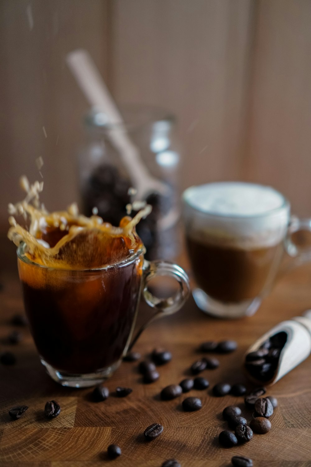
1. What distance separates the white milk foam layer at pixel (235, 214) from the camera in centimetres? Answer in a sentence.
Along the camera's viewing axis, the white milk foam layer at pixel (235, 214) is 51.5 cm out.
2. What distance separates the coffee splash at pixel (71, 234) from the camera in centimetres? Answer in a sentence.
Along the camera's viewing axis, the coffee splash at pixel (71, 234) is 43.3 cm out.
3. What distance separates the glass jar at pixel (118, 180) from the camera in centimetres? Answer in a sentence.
Along the camera's viewing axis, the glass jar at pixel (118, 180) is 59.2 cm out.
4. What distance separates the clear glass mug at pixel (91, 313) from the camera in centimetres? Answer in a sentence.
Along the camera's viewing axis, the clear glass mug at pixel (91, 313) is 42.7 cm out.
